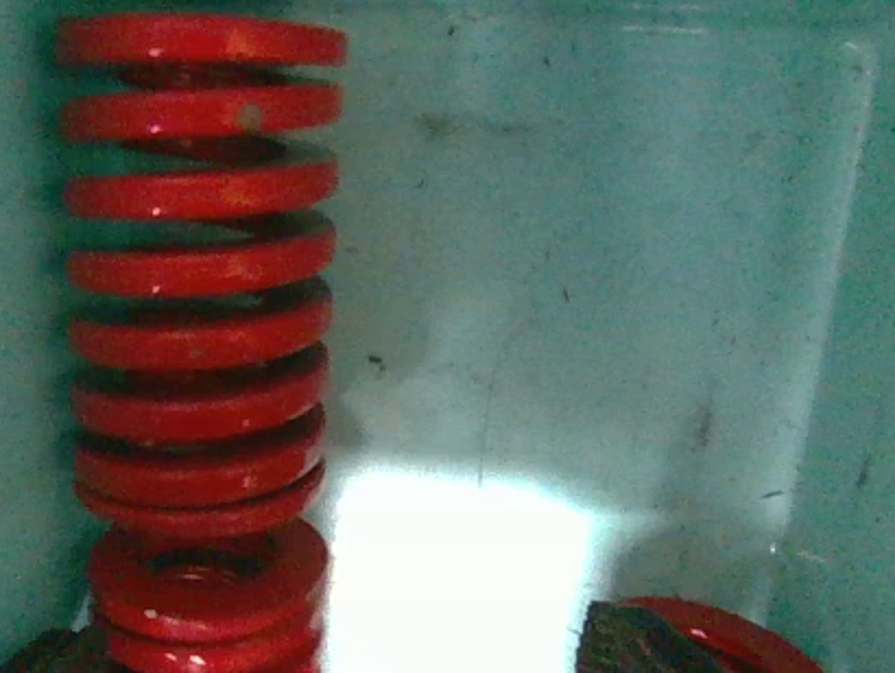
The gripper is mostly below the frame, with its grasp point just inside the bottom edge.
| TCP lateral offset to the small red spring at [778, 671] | right: 5.4 cm |
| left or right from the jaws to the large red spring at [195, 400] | left |
